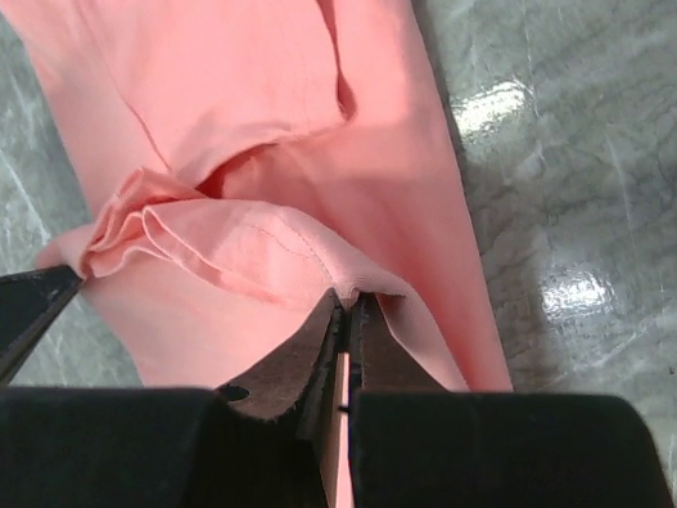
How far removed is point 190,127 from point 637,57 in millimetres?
181

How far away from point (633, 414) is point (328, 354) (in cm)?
6.8

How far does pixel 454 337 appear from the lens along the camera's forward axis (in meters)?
0.189

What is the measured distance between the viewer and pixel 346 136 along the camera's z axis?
0.191m

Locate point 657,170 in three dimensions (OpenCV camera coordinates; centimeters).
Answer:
(9.6, -2.5, 14.4)

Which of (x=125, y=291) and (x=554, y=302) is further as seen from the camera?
(x=125, y=291)

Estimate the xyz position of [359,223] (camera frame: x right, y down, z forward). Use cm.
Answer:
(0.8, -1.2, 19.9)

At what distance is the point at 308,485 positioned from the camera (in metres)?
0.059

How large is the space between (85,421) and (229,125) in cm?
19.8

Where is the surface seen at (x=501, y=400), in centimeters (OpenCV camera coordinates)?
(1.1, 1.0, 3.3)

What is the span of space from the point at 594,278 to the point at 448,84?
83mm

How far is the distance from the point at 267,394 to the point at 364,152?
12.9cm

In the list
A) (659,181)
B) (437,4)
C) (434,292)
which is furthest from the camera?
(434,292)

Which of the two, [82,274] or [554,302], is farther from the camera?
[82,274]

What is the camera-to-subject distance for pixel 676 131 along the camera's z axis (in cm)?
13.8

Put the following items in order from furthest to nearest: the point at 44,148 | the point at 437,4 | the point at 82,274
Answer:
the point at 44,148 > the point at 82,274 > the point at 437,4

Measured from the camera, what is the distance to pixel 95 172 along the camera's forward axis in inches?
11.27

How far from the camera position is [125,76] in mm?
250

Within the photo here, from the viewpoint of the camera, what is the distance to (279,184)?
21.7 centimetres

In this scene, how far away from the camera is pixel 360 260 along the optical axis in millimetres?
156

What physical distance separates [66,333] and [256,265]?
0.290m

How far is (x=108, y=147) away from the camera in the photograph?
0.893 ft

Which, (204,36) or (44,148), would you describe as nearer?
(204,36)
